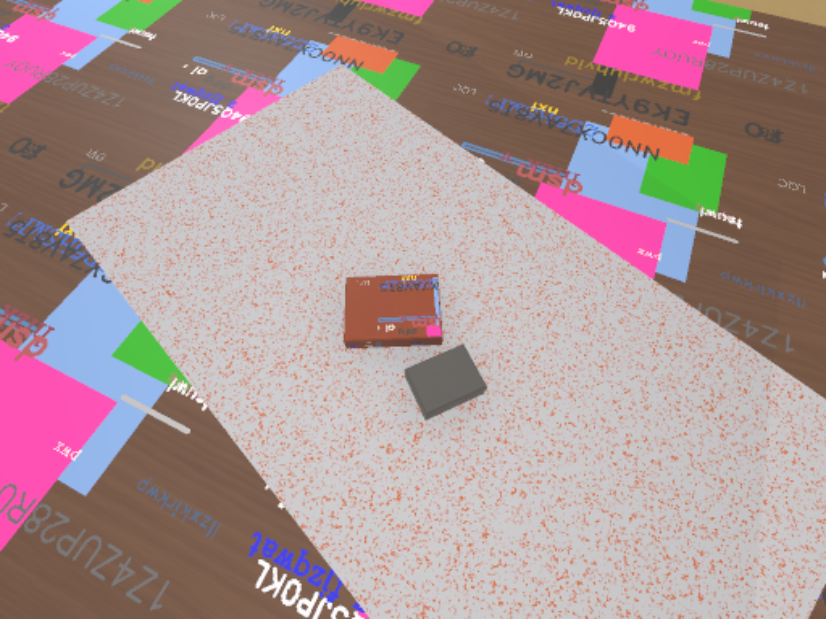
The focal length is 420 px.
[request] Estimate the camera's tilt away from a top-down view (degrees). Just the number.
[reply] 27
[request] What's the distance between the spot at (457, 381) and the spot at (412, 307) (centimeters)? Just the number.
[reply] 5.5
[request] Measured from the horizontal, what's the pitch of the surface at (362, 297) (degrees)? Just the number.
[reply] 0
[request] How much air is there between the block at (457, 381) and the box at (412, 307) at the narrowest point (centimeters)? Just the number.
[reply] 0.9
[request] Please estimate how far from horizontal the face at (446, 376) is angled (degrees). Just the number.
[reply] 0
